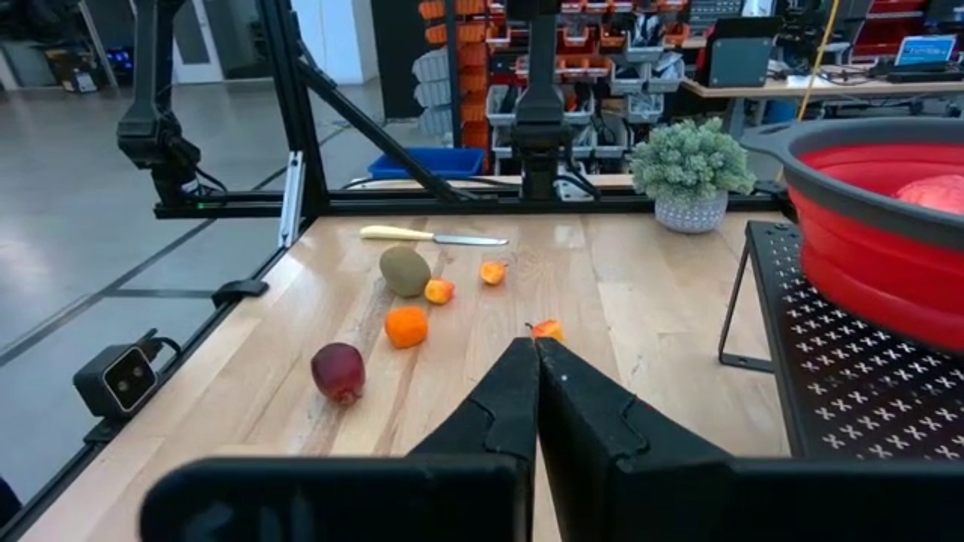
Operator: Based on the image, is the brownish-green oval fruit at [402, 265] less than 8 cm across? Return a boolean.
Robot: True
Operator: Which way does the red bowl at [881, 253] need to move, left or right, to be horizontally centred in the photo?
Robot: Left
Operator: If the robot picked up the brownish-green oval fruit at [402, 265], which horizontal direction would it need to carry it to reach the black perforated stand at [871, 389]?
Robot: Right
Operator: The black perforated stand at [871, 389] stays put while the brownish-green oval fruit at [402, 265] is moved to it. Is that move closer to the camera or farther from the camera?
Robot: Closer
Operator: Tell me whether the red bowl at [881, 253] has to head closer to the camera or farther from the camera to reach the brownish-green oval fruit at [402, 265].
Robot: Farther
